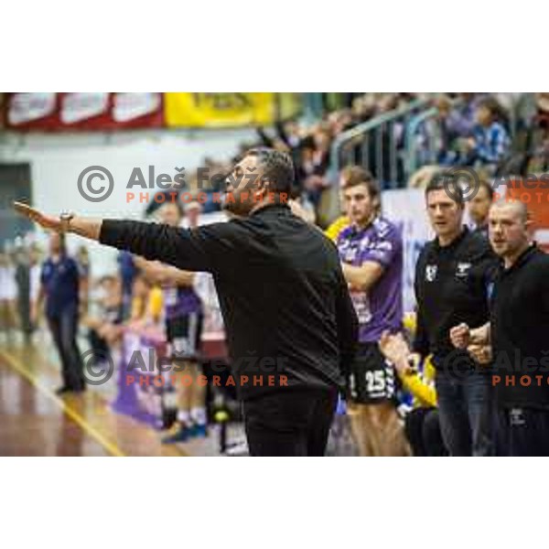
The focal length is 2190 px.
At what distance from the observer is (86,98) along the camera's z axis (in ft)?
49.0

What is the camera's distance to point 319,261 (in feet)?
28.2

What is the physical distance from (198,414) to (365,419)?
8.90 feet

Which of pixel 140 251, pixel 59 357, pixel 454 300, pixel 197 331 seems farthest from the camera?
pixel 59 357

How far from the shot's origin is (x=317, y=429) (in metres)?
8.66

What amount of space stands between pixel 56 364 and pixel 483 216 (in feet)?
36.5

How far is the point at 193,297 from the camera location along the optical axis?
14.8 metres

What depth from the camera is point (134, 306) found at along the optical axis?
17982mm

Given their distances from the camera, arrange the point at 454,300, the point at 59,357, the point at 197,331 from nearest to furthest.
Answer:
1. the point at 454,300
2. the point at 197,331
3. the point at 59,357

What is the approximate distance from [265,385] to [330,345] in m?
0.46

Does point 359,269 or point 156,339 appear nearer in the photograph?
point 359,269

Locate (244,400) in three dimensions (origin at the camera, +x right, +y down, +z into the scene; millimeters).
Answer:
(-116, 489, 8519)

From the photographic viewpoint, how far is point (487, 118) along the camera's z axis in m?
13.5

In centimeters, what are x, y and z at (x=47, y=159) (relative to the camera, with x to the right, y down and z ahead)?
(-151, -76, 1451)

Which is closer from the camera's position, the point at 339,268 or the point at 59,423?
the point at 339,268

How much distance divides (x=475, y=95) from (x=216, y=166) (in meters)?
3.24

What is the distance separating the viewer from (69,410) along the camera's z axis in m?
17.5

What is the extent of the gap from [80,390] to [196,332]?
4208mm

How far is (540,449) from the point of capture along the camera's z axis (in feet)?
34.8

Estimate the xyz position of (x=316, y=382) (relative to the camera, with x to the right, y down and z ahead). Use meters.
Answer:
(0.16, 0.42, 8.50)

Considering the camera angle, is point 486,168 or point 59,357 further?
point 59,357

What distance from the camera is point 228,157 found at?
20088mm

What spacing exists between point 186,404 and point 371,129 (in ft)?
7.92
